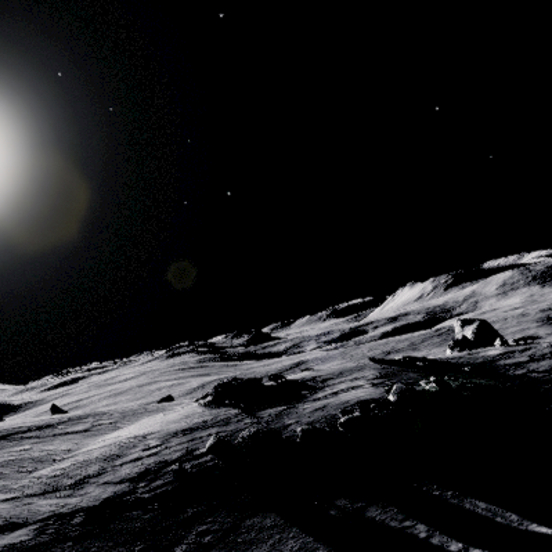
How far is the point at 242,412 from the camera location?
20163 millimetres

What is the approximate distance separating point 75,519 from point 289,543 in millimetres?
7172

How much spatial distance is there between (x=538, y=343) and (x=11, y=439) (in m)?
33.8

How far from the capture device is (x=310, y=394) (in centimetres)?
2126

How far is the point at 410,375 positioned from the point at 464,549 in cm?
1415

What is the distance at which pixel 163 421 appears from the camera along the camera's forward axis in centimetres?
2214

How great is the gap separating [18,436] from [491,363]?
28384 mm

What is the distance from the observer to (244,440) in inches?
608

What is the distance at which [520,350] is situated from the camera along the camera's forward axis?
28192 millimetres

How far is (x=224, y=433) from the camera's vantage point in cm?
1784

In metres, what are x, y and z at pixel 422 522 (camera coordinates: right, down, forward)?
(3.43, 5.95, 10.42)

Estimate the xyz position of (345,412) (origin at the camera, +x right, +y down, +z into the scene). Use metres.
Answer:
(2.44, 5.16, 16.10)

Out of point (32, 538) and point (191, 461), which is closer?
point (32, 538)

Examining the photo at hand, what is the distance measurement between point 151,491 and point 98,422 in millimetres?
14468

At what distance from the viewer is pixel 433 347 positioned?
72.6m

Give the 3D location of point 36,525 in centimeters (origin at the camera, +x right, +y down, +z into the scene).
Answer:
(-762, 798, 1289)

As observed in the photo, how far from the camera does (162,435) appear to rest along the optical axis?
19.6 metres

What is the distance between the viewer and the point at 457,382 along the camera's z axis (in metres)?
20.6

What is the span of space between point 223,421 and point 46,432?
13663mm
